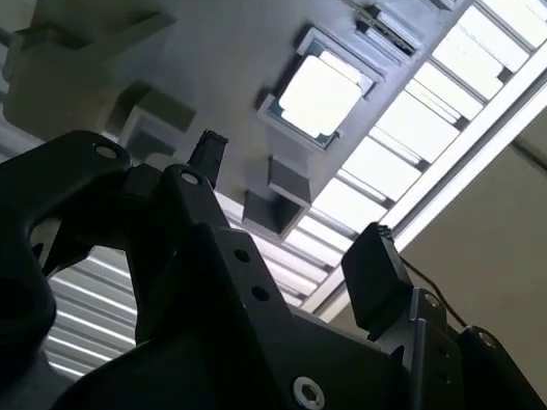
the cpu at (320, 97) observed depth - 10 in.
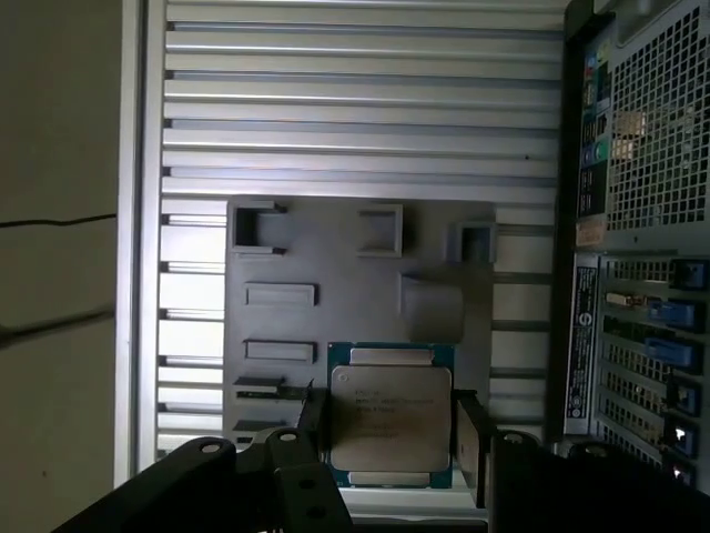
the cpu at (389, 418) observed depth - 6 in.
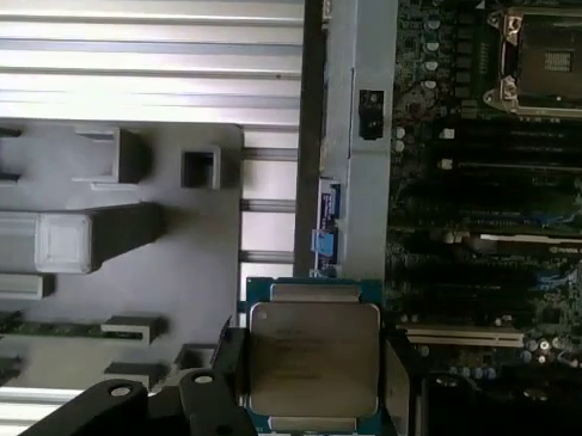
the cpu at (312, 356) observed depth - 6 in.
